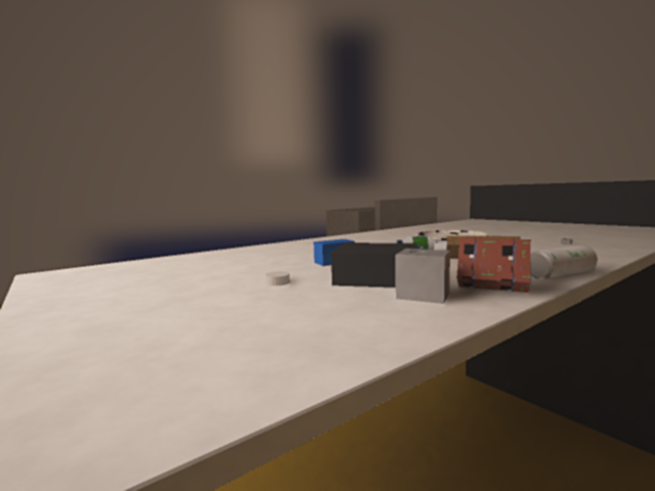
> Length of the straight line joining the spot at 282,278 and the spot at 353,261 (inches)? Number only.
5.5
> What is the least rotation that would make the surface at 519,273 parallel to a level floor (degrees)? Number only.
56
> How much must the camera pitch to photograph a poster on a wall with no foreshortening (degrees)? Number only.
8
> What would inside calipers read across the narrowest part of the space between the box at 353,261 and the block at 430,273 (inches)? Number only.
0.2
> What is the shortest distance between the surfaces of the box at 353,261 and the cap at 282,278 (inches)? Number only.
3.4
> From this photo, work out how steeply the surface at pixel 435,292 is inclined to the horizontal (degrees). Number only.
90
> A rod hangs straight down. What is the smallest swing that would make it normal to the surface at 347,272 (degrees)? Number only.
90
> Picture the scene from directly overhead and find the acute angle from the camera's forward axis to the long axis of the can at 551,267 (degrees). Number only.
67
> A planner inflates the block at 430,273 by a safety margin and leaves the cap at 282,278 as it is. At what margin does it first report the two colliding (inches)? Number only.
8.6
